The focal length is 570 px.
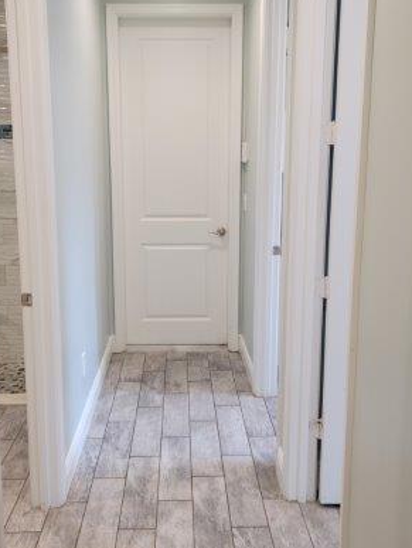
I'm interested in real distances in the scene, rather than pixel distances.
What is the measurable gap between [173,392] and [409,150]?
2.63 metres

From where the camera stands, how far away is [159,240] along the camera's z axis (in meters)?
4.03

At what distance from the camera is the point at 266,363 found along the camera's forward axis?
10.9 feet

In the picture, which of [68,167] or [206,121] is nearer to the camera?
[68,167]

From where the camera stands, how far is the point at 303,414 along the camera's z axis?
230cm

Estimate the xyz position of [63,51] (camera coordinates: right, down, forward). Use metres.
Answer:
(-0.62, -0.96, 2.42)

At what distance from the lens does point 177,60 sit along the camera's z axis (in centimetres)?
379

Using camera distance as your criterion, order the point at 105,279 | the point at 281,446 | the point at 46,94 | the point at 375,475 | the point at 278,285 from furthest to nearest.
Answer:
the point at 105,279
the point at 278,285
the point at 281,446
the point at 46,94
the point at 375,475

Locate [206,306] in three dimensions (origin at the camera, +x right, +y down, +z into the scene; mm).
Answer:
(-1, 237, 4169)

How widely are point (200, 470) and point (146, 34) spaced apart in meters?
2.77

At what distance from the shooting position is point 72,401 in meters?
2.64

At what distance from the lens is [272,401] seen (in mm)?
3331

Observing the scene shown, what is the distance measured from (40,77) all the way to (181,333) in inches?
98.9

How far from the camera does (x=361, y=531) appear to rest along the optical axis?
144cm

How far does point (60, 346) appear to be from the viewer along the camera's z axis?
2.30 meters

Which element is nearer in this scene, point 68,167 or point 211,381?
point 68,167

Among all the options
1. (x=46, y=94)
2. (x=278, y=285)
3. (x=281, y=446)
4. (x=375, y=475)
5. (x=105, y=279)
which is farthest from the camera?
(x=105, y=279)

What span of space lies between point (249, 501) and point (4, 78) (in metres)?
2.70

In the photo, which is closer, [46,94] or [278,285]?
[46,94]

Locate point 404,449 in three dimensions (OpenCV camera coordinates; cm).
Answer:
(39, 35, 114)

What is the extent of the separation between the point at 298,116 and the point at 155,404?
194 centimetres

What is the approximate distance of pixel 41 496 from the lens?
7.65 feet

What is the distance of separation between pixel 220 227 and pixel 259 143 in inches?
39.5
